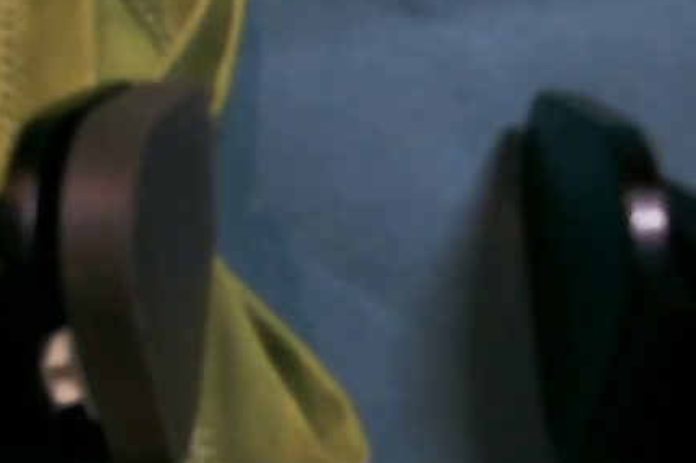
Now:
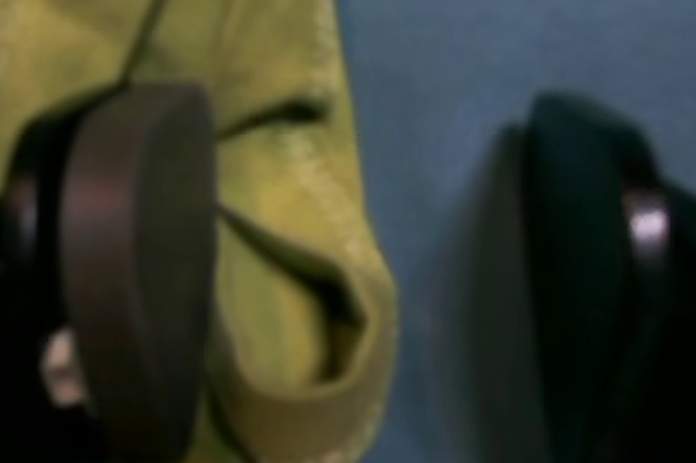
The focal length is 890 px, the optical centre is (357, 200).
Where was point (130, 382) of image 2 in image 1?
on the gripper
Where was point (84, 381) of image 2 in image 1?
on the gripper
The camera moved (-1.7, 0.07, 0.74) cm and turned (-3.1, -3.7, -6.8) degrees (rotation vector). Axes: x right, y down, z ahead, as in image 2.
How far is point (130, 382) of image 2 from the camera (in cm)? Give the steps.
Same point in image 1: it moves with the camera, so can't triangulate
Estimated depth: about 8.2 cm
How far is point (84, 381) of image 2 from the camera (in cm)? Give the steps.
Same point in image 1: it moves with the camera, so can't triangulate
Estimated depth: about 8.2 cm
